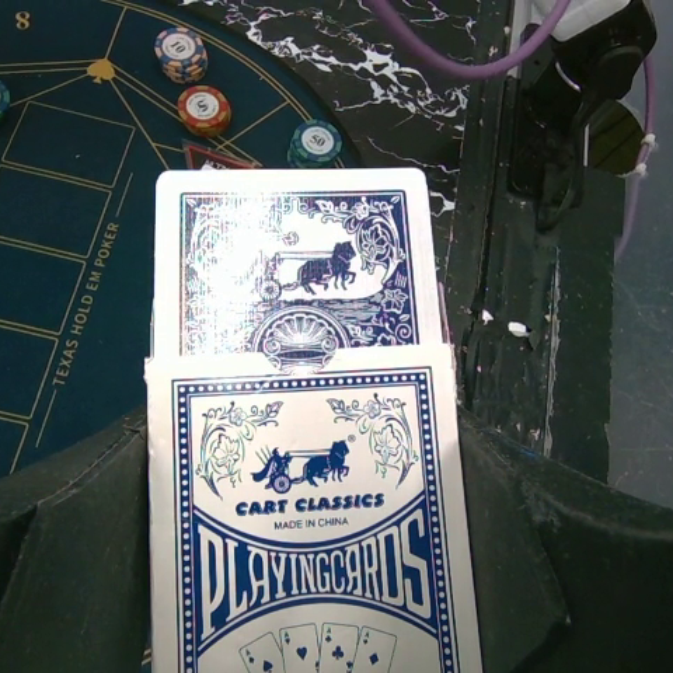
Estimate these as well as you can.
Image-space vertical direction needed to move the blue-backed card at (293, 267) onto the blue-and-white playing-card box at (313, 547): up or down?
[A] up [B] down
[B]
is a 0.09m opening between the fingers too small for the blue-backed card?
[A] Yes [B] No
[B]
